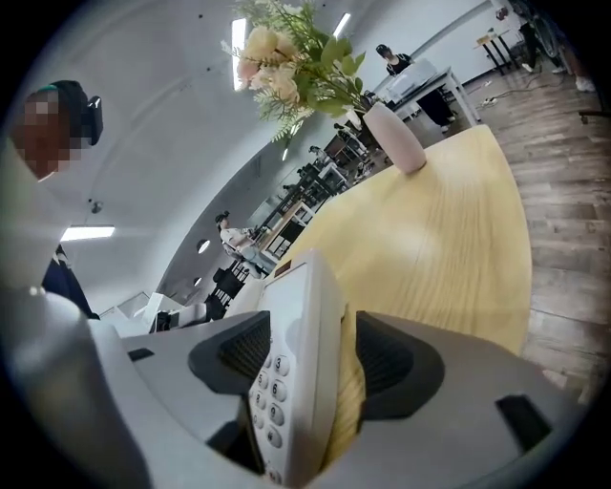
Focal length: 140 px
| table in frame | 1. |
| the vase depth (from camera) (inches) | 7.8 |
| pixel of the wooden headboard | Wooden headboard not visible. |
